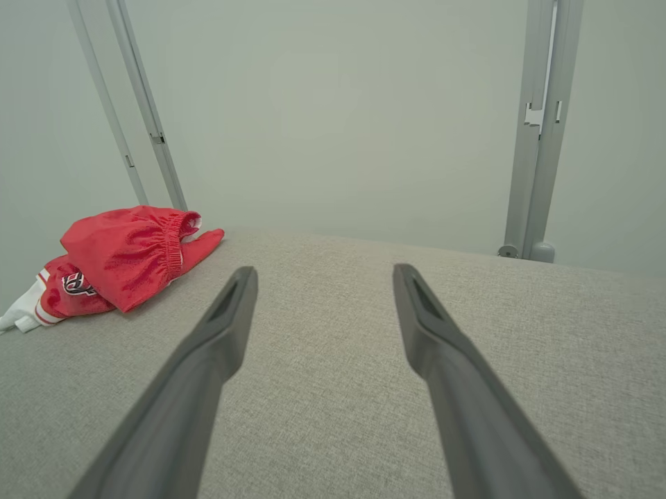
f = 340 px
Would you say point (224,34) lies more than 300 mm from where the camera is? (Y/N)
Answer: Y
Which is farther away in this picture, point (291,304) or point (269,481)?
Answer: point (291,304)
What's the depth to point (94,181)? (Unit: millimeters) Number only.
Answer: 901
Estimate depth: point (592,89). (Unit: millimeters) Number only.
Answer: 554
